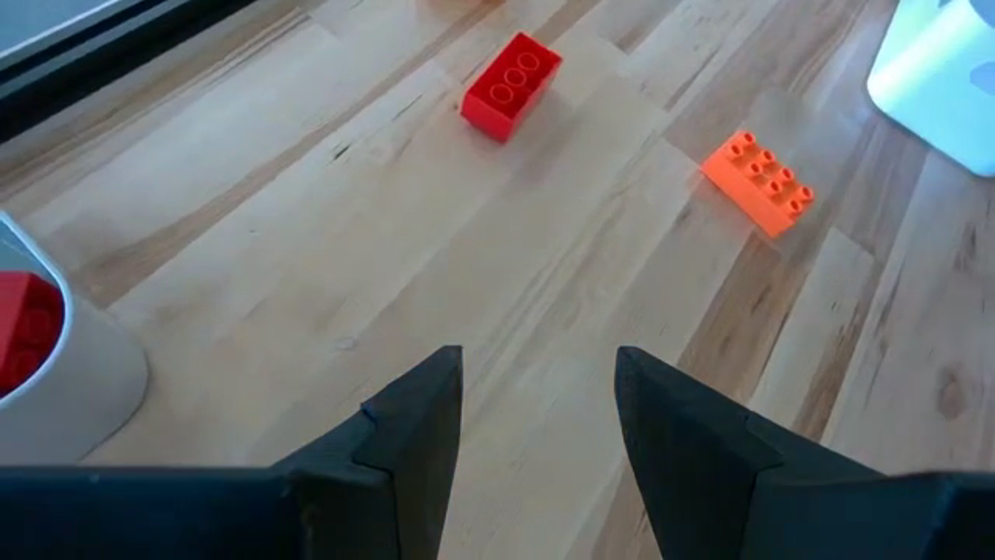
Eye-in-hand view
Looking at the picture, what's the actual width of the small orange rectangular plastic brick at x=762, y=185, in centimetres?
About 3.7 centimetres across.

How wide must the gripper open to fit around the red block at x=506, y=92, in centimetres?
Something like 3.3 centimetres.

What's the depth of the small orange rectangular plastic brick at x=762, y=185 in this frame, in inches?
12.0 inches from the camera.

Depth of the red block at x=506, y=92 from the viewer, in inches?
11.2 inches, roughly.

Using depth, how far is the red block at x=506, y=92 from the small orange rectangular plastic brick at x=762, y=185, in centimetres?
Just about 16.6 centimetres.

